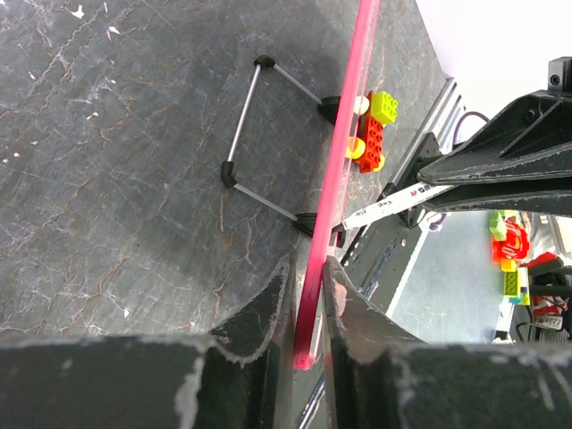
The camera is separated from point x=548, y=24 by 653 millimeters.
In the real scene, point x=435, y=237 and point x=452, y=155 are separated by 510 millimeters, point to point.
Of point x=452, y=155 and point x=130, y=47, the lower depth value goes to point x=452, y=155.
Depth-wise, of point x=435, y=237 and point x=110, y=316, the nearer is point x=110, y=316.
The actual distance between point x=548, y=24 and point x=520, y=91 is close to 138 millimeters.
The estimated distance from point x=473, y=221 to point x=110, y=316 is 744 millimeters.
